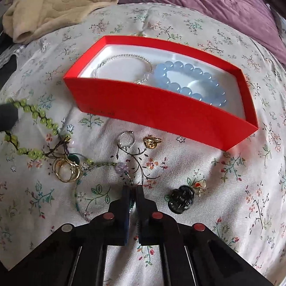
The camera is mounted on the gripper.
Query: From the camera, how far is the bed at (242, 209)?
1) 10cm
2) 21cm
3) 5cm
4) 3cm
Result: 1
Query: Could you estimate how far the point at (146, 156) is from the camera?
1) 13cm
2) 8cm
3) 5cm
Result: 1
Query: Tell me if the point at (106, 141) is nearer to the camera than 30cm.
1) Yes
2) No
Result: 1
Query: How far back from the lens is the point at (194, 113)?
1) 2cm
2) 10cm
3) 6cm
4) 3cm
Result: 2
